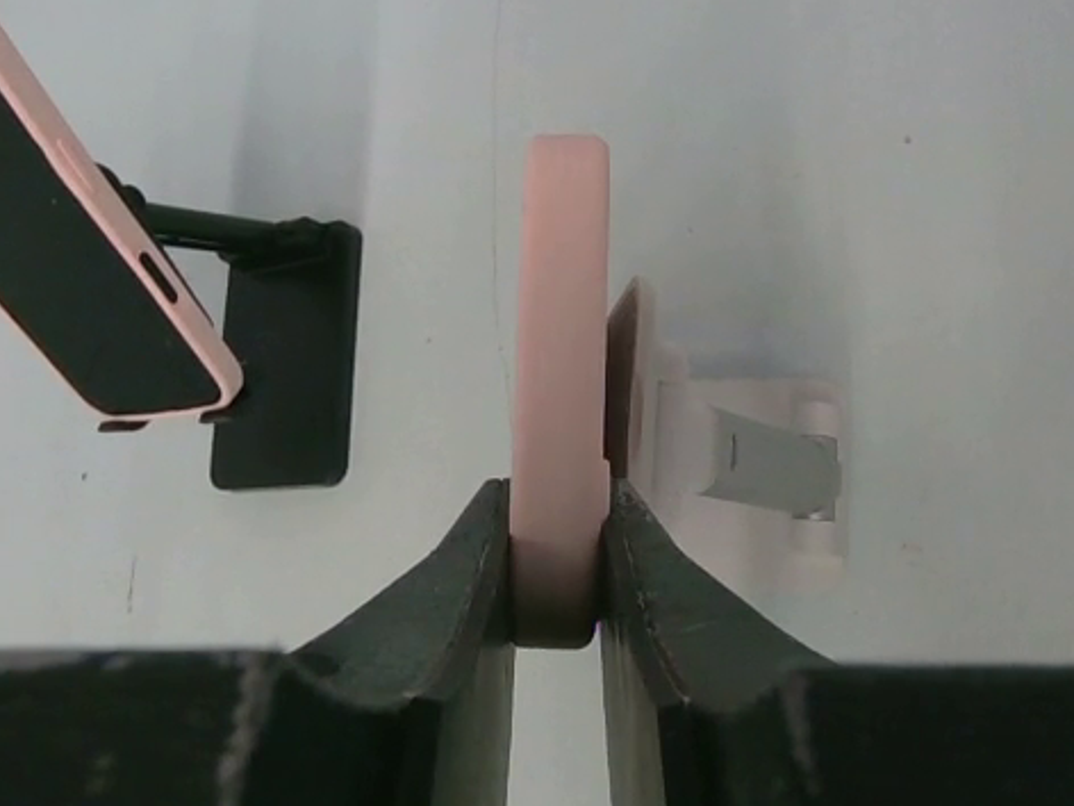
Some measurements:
Q1. check: width of the pink-cased phone located at (563, 474) < 1 inch?
A1. Yes.

Q2. Of the pink-cased phone located at (563, 474) and the phone stand located at (290, 329), which one is farther from the camera?
A2. The phone stand.

Q3. Along its longest axis, how long is the pink-cased phone located at (563, 474)? Roughly is fine. Spell it out.
A3. Three inches.

